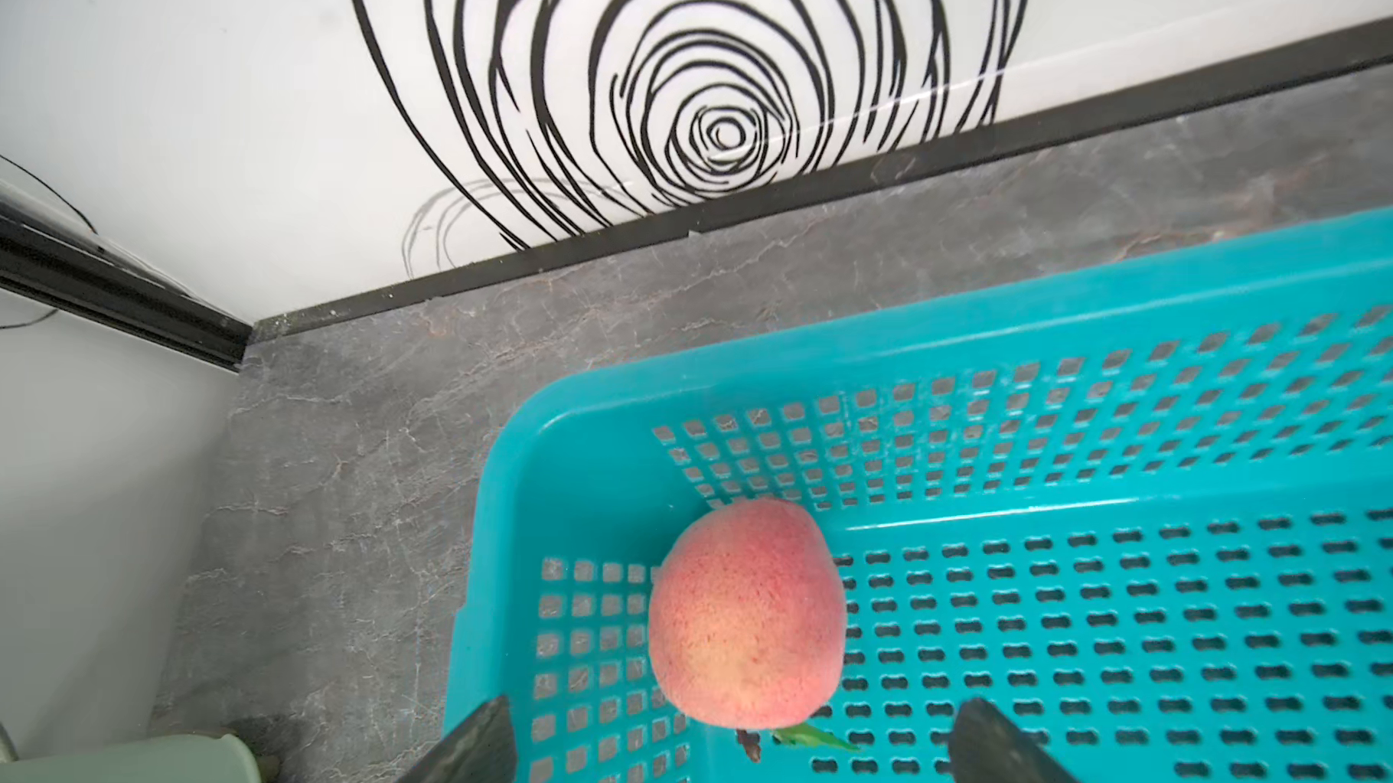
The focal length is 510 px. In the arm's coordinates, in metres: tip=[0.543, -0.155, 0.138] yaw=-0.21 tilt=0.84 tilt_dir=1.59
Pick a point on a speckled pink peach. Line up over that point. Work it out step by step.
Speckled pink peach: at (747, 609)
Where the gripper would land: (782, 687)
Offset right in the image: about -0.008 m
Offset up in the image: about 0.021 m
Image right, in the arm's axes = (cos(yaw), sin(yaw)) = (cos(-0.21), sin(-0.21)) = (0.978, -0.208)
Image up, in the arm's axes = (-sin(yaw), cos(yaw)) = (0.208, 0.978)
Move = offset right * image right + offset up * image up = -0.008 * (0.978, -0.208) + 0.021 * (0.208, 0.978) = (-0.003, 0.022) m
Goal = tip + move = (0.543, -0.155) + (-0.003, 0.022) = (0.540, -0.133) m
Length of the move = sqrt((-0.003)^2 + 0.022^2) = 0.022 m
Lined up before moving (within 0.02 m)? 0.022 >= 0.02, so no
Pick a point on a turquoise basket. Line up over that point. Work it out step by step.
Turquoise basket: at (1125, 475)
Where the gripper would land: (782, 687)
Offset right in the image: about 0.121 m
Offset up in the image: about 0.064 m
Image right, in the arm's axes = (cos(yaw), sin(yaw)) = (cos(-0.21), sin(-0.21)) = (0.978, -0.208)
Image up, in the arm's axes = (-sin(yaw), cos(yaw)) = (0.208, 0.978)
Move = offset right * image right + offset up * image up = 0.121 * (0.978, -0.208) + 0.064 * (0.208, 0.978) = (0.132, 0.037) m
Goal = tip + move = (0.543, -0.155) + (0.132, 0.037) = (0.675, -0.118) m
Length of the move = sqrt(0.132^2 + 0.037^2) = 0.137 m
Lined up before moving (within 0.02 m)? 0.137 >= 0.02, so no
